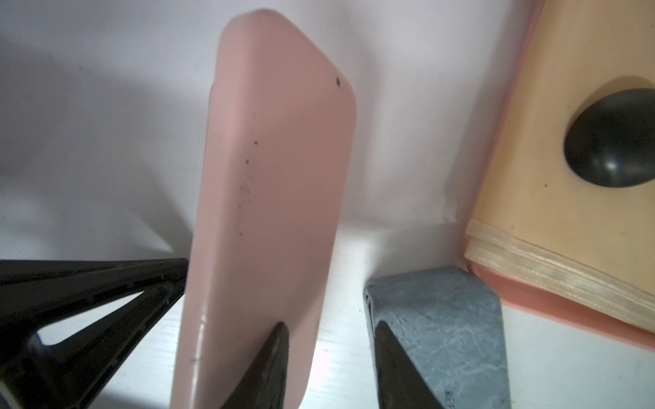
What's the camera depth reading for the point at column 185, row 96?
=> It's roughly 5.3 inches from the lens.
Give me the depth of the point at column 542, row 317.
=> Roughly 5.4 inches from the viewpoint.
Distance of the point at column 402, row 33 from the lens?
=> It's roughly 5.2 inches from the lens.
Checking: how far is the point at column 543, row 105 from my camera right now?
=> 4.8 inches, roughly.
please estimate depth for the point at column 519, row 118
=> It's about 4.8 inches away.
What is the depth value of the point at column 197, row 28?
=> 5.2 inches.
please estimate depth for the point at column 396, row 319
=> About 4.6 inches from the camera.
